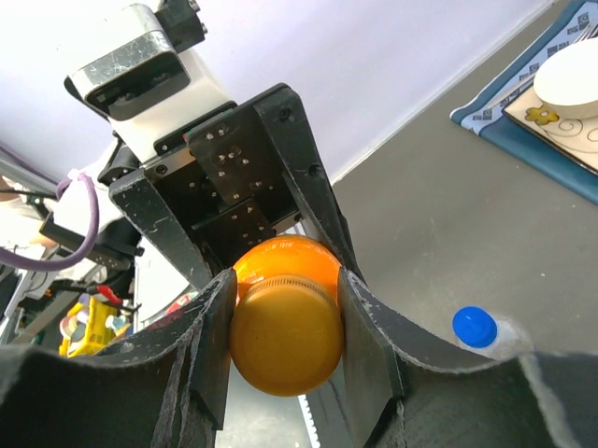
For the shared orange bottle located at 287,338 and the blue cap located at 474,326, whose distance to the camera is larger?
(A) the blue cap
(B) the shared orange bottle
A
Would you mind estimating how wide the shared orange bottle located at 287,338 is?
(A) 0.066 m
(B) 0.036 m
B
